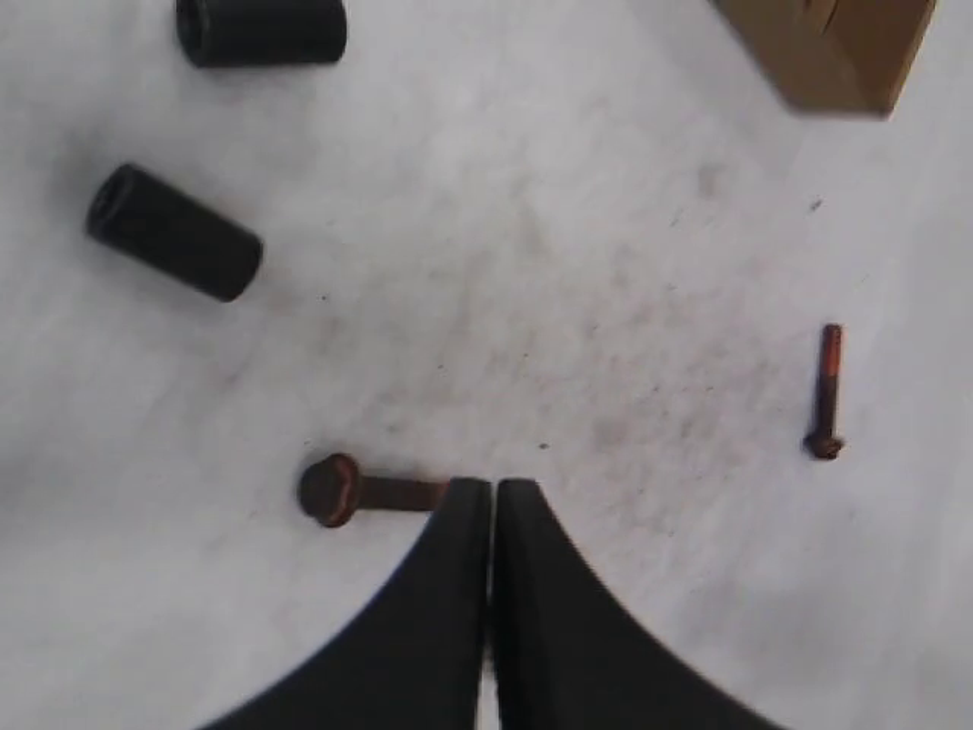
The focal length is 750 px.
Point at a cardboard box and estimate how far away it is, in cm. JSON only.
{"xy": [832, 53], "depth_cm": 27.1}
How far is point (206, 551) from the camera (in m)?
0.201
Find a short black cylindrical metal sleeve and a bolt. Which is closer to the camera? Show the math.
Short black cylindrical metal sleeve: at (140, 213), depth ≈ 15.6 cm
Bolt: at (823, 441), depth ≈ 41.4 cm
Comparison: 15.6 < 41.4
Answer: short black cylindrical metal sleeve
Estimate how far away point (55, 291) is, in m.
0.164
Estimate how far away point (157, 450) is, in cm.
18.6
